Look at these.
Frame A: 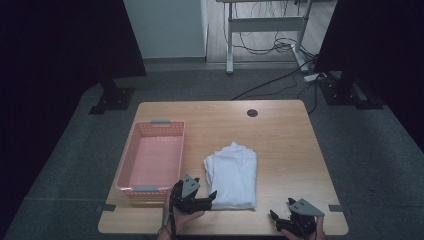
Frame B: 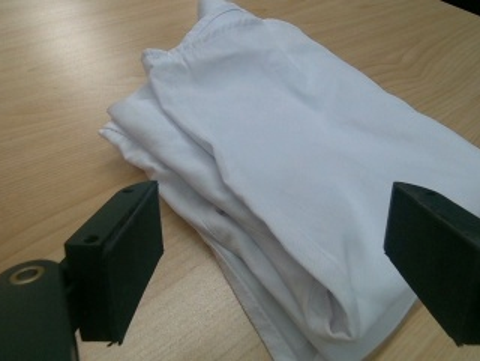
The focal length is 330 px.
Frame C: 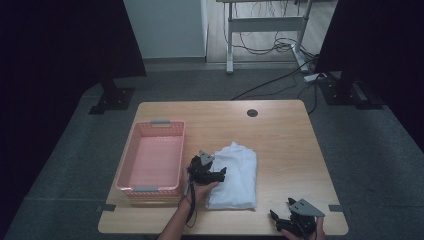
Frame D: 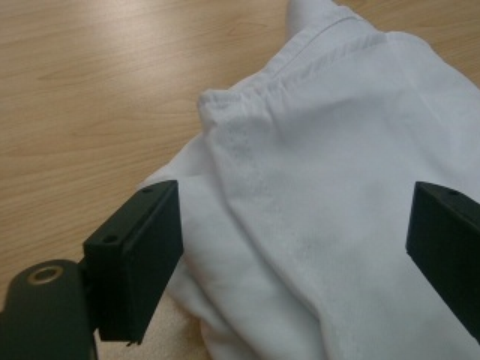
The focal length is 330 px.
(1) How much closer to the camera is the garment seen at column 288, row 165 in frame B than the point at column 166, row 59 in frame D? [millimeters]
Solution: 43 mm
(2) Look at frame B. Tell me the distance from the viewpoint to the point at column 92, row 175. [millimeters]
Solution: 207 mm
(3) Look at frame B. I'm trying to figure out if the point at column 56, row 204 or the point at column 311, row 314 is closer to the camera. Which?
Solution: the point at column 311, row 314
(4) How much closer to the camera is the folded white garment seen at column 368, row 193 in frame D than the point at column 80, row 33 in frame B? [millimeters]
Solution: 198 mm
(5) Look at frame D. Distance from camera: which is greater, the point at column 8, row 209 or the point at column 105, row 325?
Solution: the point at column 8, row 209
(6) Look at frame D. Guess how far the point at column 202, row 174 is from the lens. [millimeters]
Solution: 123 mm
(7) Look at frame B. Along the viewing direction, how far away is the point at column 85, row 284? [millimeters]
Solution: 67 mm
